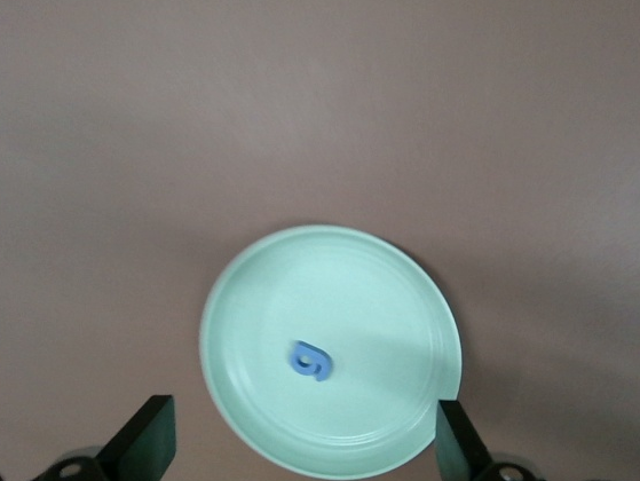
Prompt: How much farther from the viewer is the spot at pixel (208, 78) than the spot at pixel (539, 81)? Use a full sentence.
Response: Taking the spot at pixel (539, 81) as the reference, the spot at pixel (208, 78) is farther away by 2 in.

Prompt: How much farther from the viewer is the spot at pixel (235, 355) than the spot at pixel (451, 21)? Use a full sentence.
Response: Taking the spot at pixel (451, 21) as the reference, the spot at pixel (235, 355) is farther away by 2 in.

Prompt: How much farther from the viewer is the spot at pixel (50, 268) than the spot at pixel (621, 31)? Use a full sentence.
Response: Taking the spot at pixel (621, 31) as the reference, the spot at pixel (50, 268) is farther away by 5 in.

